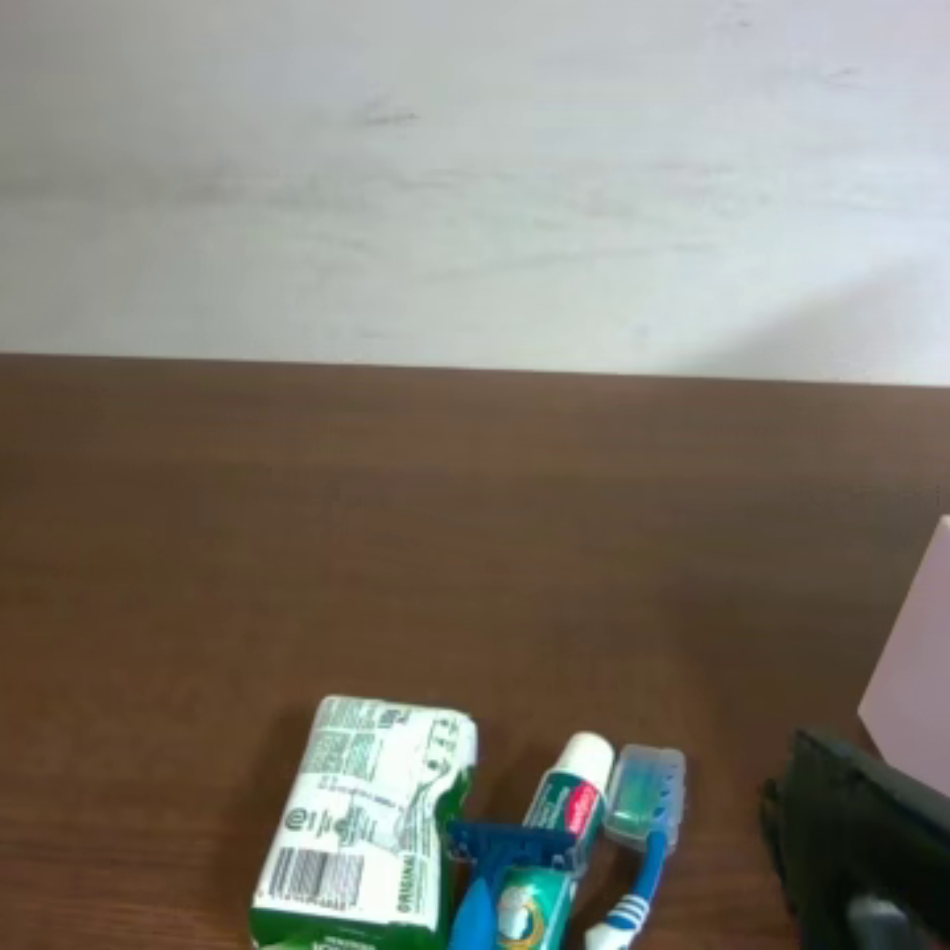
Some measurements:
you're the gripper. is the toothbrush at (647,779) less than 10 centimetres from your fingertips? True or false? false
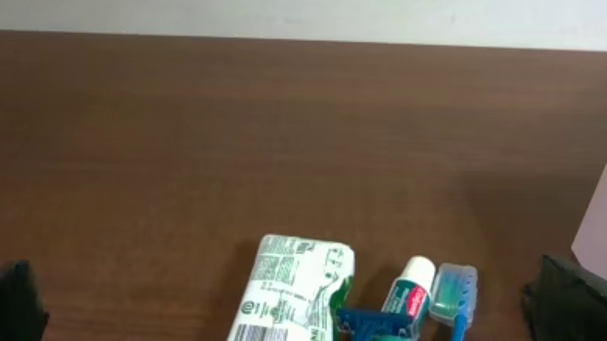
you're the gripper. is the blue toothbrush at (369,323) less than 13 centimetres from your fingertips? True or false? false
